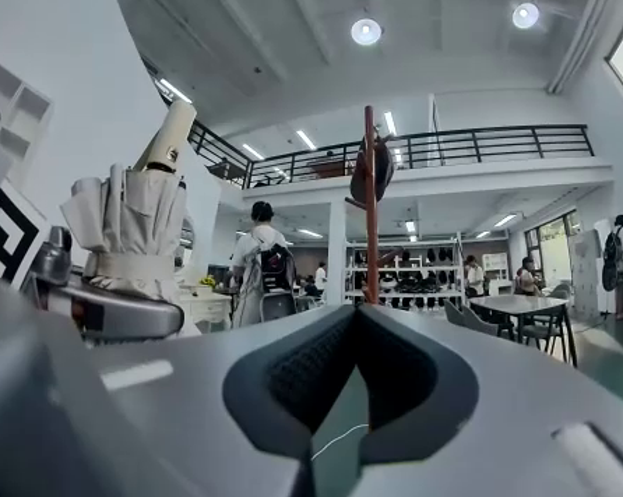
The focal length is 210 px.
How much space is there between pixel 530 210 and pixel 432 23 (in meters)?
4.700

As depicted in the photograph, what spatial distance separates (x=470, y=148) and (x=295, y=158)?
3.741 metres

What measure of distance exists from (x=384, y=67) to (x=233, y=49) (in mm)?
3437

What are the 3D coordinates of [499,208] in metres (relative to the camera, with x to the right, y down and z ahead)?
(3.900, -0.684, 3.283)

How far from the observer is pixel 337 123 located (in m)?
4.609

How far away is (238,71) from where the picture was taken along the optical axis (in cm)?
404.6

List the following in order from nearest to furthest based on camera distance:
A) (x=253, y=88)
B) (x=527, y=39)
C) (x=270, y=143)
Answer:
(x=527, y=39) < (x=253, y=88) < (x=270, y=143)

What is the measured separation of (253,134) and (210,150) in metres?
1.615

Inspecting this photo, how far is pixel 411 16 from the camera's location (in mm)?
2127

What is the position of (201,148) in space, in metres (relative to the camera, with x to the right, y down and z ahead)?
(-2.465, -2.024, 4.171)

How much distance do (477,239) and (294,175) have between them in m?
5.804

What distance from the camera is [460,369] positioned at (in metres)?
0.052

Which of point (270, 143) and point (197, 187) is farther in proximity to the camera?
point (270, 143)

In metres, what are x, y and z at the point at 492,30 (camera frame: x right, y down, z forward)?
(3.249, -4.088, 1.679)

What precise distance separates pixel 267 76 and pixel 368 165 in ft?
17.438

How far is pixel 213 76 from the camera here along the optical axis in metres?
4.168

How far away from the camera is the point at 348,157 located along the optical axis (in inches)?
157.44

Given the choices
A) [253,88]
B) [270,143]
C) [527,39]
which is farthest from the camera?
[270,143]

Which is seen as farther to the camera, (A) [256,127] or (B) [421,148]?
(A) [256,127]

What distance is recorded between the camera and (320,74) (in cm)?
387.2

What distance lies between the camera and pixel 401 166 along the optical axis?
348.1 cm

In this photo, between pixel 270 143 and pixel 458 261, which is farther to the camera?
pixel 270 143

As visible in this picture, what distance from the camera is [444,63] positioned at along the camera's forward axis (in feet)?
8.999
